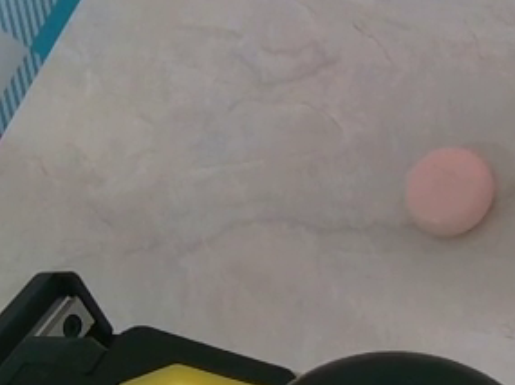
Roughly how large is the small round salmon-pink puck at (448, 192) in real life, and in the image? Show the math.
Real size ≈ 4.7 cm
Opposite edges: (407, 192), (494, 192)
Size in the image = 494 - 407 = 87 px
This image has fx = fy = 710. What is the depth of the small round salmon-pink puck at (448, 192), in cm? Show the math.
Distance = focal length · real size / size in the image = 710 · 4.7 / 87 = 38.4 cm
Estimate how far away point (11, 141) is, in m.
0.625
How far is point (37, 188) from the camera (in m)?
0.581
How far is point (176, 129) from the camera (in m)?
0.528
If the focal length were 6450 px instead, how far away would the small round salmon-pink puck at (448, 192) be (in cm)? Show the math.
Distance = focal length · real size / size in the image = 6450 · 4.7 / 87 = 348.4 cm
